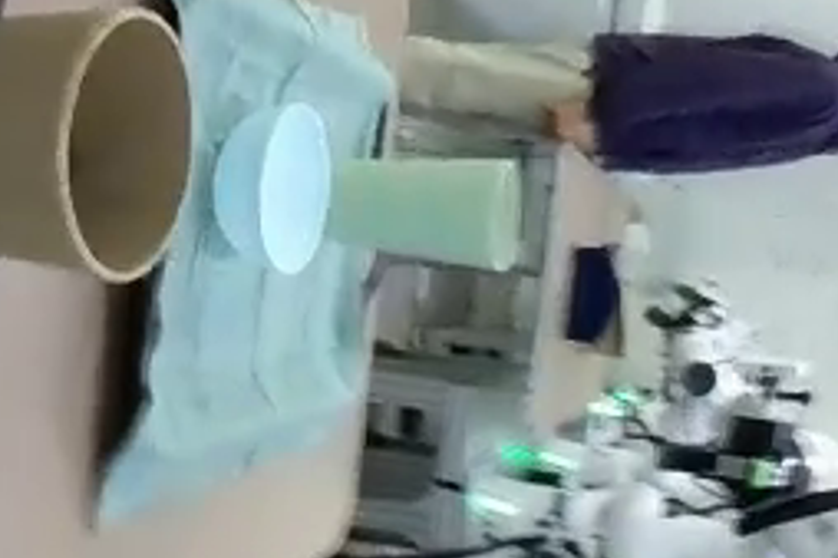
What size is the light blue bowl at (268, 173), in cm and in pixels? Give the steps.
True span ≈ 9.9 cm
Edges: (272, 110), (272, 265)
Span in the image = 265 − 110 = 155 px
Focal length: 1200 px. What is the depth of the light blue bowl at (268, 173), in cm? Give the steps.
Depth = focal length × true span ÷ span in the image = 1200 × 9.9 ÷ 155 = 76.6 cm
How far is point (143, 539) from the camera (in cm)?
74.4
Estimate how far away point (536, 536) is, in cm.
275.8
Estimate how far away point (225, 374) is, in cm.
81.3
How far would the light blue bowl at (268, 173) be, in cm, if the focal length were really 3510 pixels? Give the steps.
Depth = focal length × true span ÷ span in the image = 3510 × 9.9 ÷ 155 = 224.2 cm
